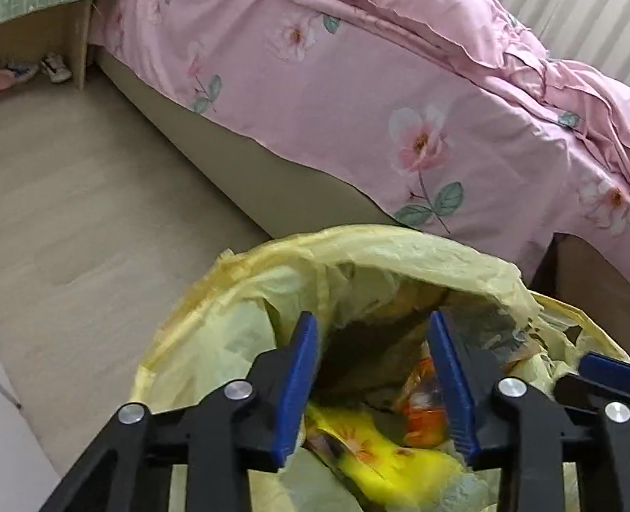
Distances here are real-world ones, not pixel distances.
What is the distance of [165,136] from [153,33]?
338mm

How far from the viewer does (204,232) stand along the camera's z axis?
0.866m

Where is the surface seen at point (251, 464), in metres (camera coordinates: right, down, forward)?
(-0.016, 0.046, 0.070)

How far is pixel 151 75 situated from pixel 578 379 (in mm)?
1149

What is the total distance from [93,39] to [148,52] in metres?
0.479

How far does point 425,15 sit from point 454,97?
131 mm

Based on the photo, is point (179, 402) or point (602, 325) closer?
point (179, 402)

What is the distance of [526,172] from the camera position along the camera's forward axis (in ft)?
1.473

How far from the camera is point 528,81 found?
0.454 meters

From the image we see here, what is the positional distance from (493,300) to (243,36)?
0.708 meters

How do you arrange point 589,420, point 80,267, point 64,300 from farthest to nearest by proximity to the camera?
point 80,267 > point 64,300 > point 589,420

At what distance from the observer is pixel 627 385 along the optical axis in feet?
0.429

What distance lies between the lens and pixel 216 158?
868 mm

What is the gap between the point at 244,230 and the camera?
0.907m

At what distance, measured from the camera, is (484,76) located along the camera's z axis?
44.4 cm

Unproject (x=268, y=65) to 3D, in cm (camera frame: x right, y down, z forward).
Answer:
(-10.3, -37.2, 64.7)

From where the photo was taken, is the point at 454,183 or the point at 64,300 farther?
the point at 64,300

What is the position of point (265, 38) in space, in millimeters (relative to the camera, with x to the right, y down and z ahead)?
(-113, -424, 625)

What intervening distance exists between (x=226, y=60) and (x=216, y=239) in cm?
41.9

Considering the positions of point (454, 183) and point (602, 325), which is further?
point (454, 183)

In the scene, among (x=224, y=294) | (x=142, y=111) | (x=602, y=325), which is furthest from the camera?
(x=142, y=111)

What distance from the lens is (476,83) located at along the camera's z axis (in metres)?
0.447

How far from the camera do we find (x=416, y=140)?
0.535m
